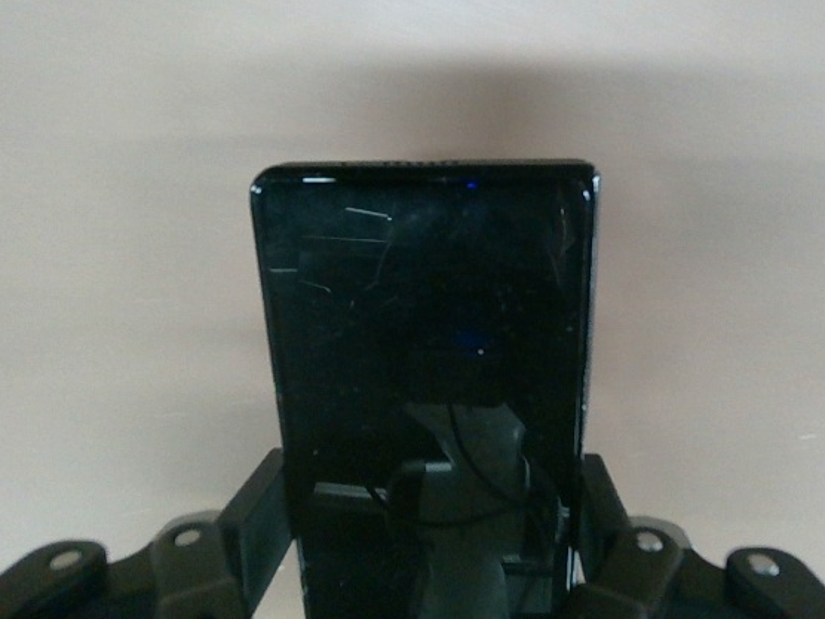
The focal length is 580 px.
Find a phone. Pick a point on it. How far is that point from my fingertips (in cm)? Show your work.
Where the fingertips would meet: pixel (440, 474), depth: about 16.4 cm
Phone: pixel (426, 285), depth: about 11.9 cm
Forward = object depth - fingertip depth = 11.9 - 16.4 = -4.5 cm
Right of the fingertips: about 0.0 cm
Down from the fingertips: about -5.5 cm
Total distance = sqrt(forward^2 + right^2 + down^2) = sqrt((-4.5)^2 + 0.0^2 + (-5.5)^2) = 7.1 cm
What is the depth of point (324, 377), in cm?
12.6
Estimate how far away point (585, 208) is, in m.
0.114
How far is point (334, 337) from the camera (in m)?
0.123
